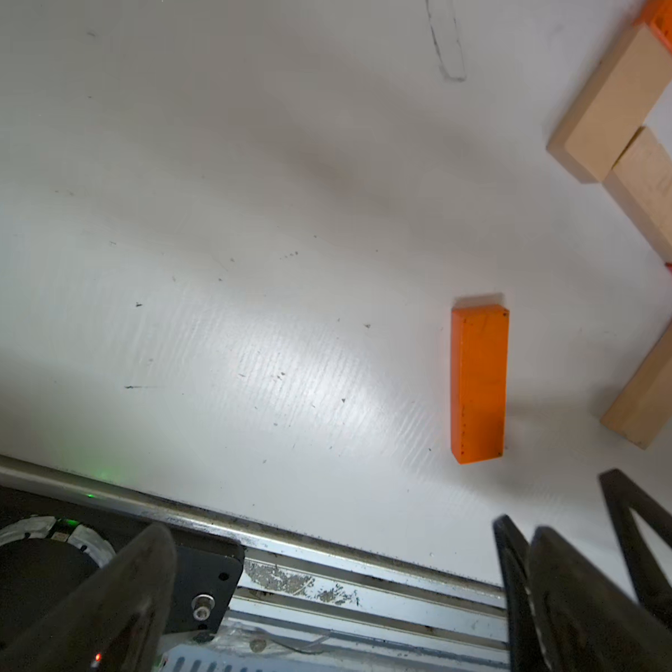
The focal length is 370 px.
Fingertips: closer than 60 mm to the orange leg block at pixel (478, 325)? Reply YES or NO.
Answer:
NO
